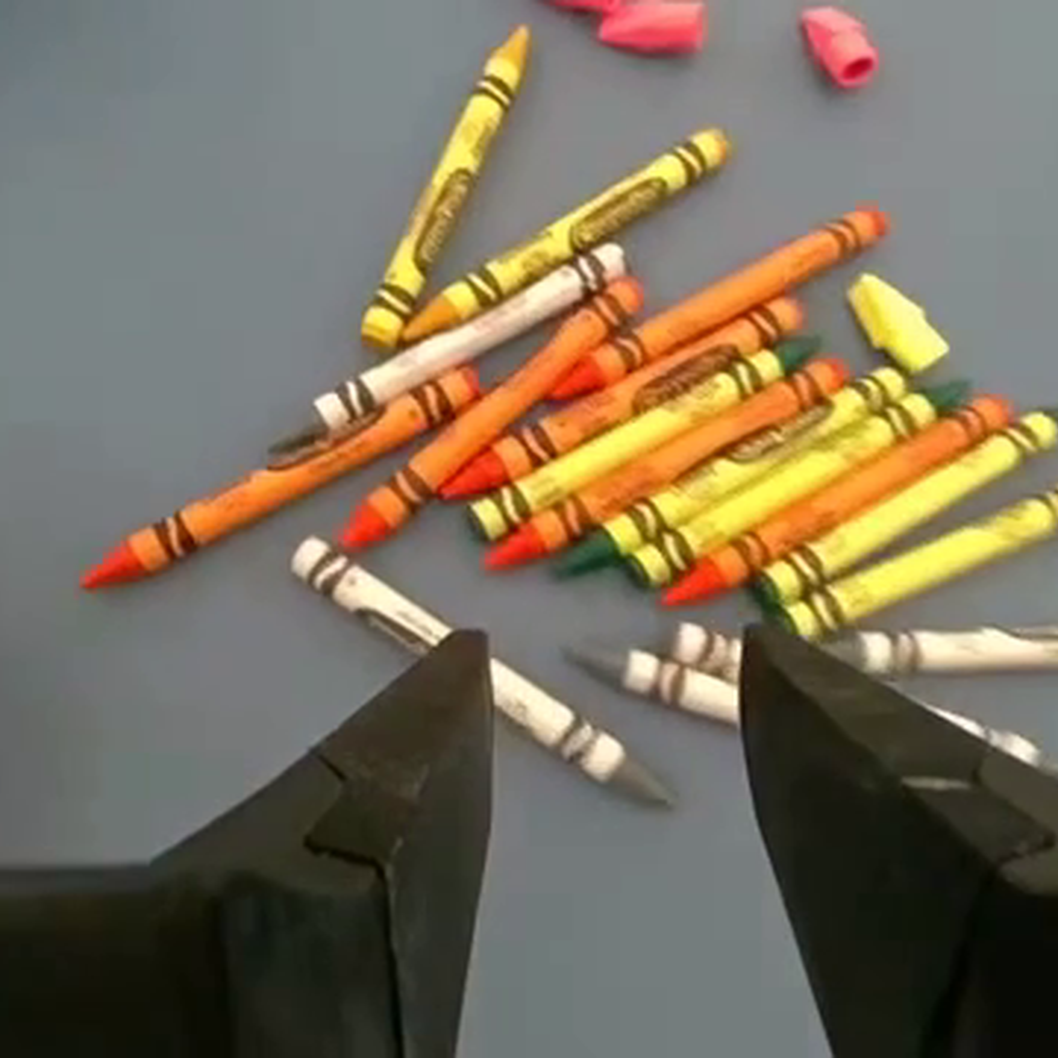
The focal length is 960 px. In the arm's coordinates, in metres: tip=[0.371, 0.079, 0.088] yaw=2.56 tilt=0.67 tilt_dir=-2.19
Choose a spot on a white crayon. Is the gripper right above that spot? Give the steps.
White crayon: pixel (533, 709)
Going straight down, the gripper lands at: (567, 749)
Error right in the image: about -0.007 m
Error up in the image: about 0.007 m
Image right, in the arm's axes = (cos(yaw), sin(yaw)) = (cos(2.56), sin(2.56)) = (-0.836, 0.549)
Image up, in the arm's axes = (-sin(yaw), cos(yaw)) = (-0.549, -0.836)
Move = error right * image right + error up * image up = -0.007 * (-0.836, 0.549) + 0.007 * (-0.549, -0.836) = (0.002, -0.010) m
Target = tip + move = (0.371, 0.079) + (0.002, -0.010) = (0.373, 0.069) m
Length of the move = sqrt(0.002^2 + (-0.010)^2) = 0.010 m
Lined up (within 0.02 m)? 0.010 < 0.02, so yes
